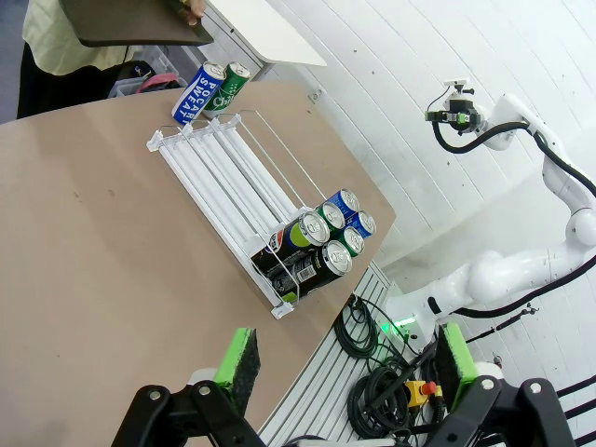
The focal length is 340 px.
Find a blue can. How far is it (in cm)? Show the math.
Position in the image: (360, 221)
Opposite edges: (353, 214), (369, 236)
Apparent size = sqrt((369 - 353)^2 + (236 - 214)^2) = 27 px
Real size: about 5.0 cm
Distance = focal length * real size / apparent size = 340 * 5.0 / 27 = 63.0 cm
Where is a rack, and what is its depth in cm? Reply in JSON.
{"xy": [245, 204], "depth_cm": 62.5}
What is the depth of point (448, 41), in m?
1.519
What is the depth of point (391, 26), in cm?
163.0
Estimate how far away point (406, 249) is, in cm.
213.7
